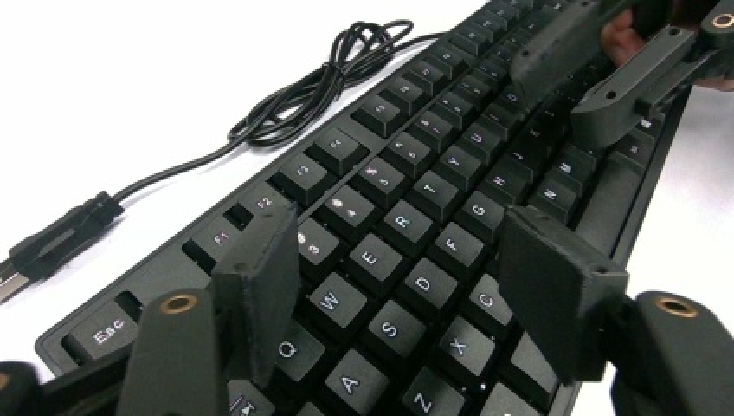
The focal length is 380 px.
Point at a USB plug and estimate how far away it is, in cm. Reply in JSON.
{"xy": [42, 253], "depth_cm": 12.1}
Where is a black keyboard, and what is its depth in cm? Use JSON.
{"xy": [405, 342], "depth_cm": 11.0}
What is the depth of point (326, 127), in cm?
15.7
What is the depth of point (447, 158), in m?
0.153
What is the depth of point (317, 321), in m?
0.111
